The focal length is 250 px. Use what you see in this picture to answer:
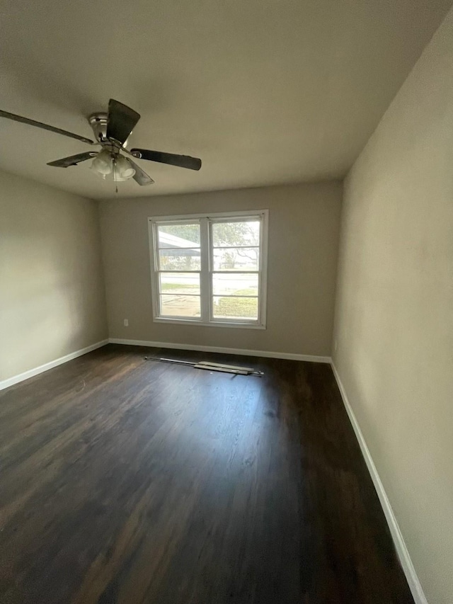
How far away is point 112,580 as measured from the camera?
45.5 inches

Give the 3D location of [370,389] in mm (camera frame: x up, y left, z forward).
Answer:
(-654, -1074, 1852)

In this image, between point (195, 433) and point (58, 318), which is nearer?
point (195, 433)

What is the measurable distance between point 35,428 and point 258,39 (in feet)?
10.6

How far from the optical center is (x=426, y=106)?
1199 mm

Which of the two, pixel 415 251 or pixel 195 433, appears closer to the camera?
pixel 415 251

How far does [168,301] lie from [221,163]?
8.04 ft

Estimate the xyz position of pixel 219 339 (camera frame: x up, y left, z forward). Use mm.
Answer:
(-621, 111, 4109)

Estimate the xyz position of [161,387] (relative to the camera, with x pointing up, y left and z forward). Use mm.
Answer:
(-1025, 775, 2973)

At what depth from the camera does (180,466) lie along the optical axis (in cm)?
181

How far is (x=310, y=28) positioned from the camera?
1.14 meters

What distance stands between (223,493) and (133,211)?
13.4 ft

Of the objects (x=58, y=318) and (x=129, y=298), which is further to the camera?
(x=129, y=298)

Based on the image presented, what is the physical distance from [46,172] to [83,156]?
1565 mm

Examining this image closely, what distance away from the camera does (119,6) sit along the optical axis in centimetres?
104

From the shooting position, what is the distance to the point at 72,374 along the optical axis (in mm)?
3346

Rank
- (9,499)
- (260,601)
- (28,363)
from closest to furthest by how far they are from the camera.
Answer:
(260,601)
(9,499)
(28,363)

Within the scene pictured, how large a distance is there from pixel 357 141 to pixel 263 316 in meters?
2.40

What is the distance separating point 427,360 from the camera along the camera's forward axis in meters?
1.10

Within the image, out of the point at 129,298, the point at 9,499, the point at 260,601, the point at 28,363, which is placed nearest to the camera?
the point at 260,601

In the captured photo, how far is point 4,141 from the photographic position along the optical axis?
2174 mm

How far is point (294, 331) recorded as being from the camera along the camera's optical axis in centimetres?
376

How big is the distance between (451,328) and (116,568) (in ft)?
6.05
